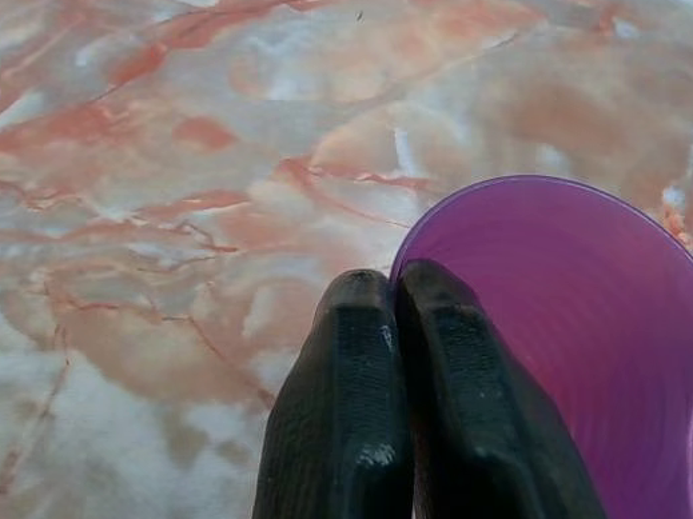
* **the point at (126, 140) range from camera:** 24 centimeters.
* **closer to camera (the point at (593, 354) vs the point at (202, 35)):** The point at (593, 354).
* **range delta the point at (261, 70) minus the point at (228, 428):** 10 centimeters.
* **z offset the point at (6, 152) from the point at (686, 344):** 11 centimeters.
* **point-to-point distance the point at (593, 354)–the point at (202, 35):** 25 centimeters.
